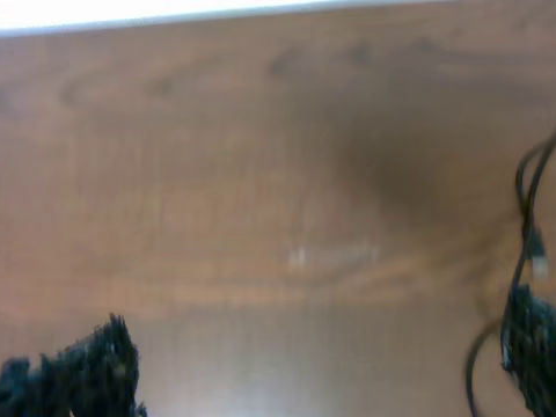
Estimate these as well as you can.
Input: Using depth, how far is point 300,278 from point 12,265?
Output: The distance is about 28.5 cm.
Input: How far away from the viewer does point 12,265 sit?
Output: Depth: 38.8 cm.
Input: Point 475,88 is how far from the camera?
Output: About 38.5 cm from the camera.
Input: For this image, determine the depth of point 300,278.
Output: The camera is 34.9 cm from point 300,278.
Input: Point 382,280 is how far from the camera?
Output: The depth is 33.9 cm.
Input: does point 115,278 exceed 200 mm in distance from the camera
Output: Yep
